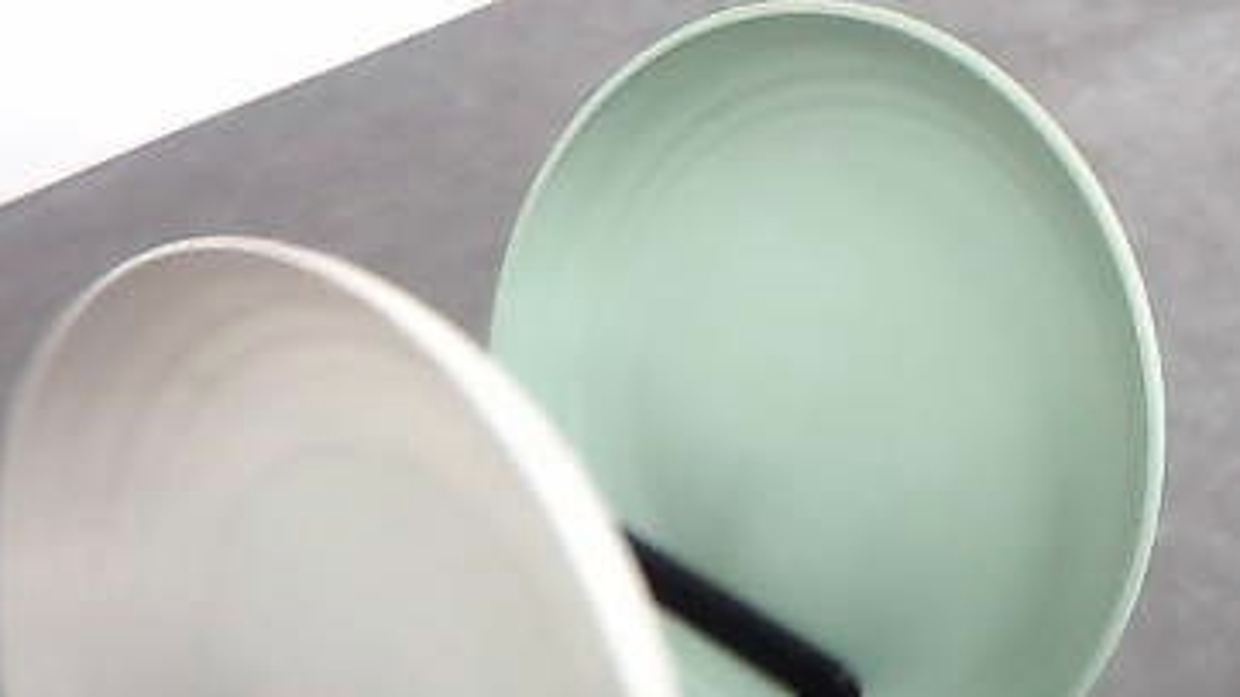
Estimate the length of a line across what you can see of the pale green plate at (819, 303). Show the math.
Actual size ≈ 19.7 cm
Opposite edges: (640, 57), (1100, 669)
Size in the image = √((1100 − 640)² + (669 − 57)²) = 766 px
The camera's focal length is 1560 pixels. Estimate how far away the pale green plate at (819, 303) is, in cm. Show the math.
Depth = focal length × actual size ÷ size in the image = 1560 × 19.7 ÷ 766 = 40.1 cm
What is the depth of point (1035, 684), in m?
0.366
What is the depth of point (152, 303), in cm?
32.3
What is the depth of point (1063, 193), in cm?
34.4
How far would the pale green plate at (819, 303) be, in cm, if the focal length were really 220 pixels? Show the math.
Depth = focal length × actual size ÷ size in the image = 220 × 19.7 ÷ 766 = 5.7 cm
